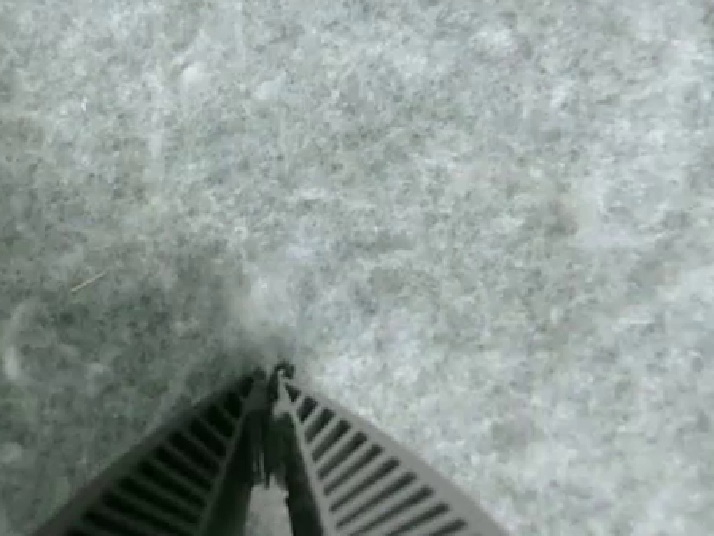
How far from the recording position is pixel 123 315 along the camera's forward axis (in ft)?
0.408

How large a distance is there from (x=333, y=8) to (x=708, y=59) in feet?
0.223

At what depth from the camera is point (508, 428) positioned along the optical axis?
124 millimetres

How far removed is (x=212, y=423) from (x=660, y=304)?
7.9 cm

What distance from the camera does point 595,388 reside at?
0.411 feet

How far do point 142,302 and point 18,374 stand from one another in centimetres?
2.5

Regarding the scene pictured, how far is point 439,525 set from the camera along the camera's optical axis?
0.281ft

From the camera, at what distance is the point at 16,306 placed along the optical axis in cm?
12.4

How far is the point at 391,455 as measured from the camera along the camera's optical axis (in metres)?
0.099

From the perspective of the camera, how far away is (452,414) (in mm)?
124

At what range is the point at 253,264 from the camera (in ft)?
0.414

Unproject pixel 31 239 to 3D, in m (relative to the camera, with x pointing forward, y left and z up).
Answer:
(0.125, 0.058, 0.005)

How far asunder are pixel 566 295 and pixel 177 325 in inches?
2.69

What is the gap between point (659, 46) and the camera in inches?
5.24

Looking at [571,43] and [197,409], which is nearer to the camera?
[197,409]

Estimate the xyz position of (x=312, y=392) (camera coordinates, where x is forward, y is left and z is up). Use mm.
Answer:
(116, 7, -20)

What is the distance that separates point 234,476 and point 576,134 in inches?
3.27

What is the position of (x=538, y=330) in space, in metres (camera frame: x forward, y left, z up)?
(0.126, -0.031, -0.011)

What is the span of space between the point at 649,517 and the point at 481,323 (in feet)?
0.139
